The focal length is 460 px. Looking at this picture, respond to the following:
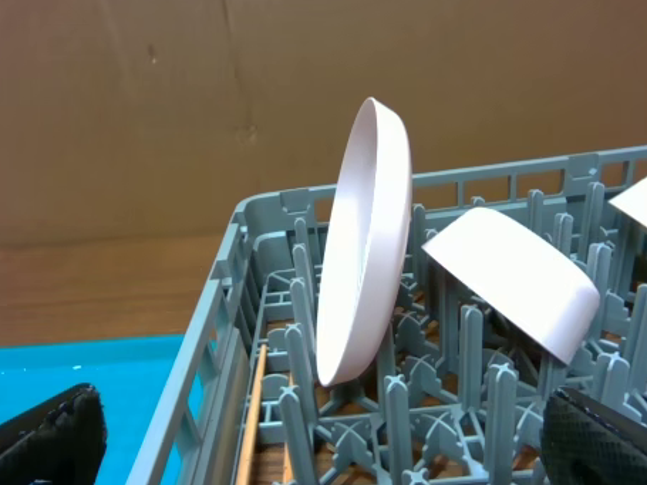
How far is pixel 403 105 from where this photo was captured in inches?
22.86

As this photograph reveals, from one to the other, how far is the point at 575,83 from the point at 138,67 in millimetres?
542

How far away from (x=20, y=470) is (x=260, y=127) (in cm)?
56.3

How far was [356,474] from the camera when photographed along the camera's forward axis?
278mm

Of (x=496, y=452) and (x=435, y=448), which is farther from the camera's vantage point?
(x=435, y=448)

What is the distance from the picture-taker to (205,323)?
276 millimetres

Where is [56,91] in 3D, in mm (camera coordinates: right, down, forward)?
(-348, -197, 595)

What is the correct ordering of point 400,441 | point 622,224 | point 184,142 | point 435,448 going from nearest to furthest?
point 400,441 < point 435,448 < point 622,224 < point 184,142

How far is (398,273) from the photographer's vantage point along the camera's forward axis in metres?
0.22

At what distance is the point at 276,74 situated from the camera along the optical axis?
0.57m

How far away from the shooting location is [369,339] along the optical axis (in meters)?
0.24

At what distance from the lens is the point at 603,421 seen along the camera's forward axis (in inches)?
3.02

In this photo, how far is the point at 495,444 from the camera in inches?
9.41

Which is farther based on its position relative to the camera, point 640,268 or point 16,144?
point 16,144

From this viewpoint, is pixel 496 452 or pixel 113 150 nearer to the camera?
pixel 496 452

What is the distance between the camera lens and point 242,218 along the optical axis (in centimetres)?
43.1

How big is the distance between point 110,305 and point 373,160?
14.01 inches

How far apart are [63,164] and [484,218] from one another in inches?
23.05

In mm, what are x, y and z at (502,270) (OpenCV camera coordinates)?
(101, 16, 260)

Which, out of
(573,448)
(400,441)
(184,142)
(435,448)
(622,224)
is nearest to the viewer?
(573,448)

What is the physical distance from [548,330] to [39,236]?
70.2cm

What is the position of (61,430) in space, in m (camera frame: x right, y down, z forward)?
(-0.046, 0.033, 0.080)

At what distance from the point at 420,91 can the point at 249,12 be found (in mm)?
227
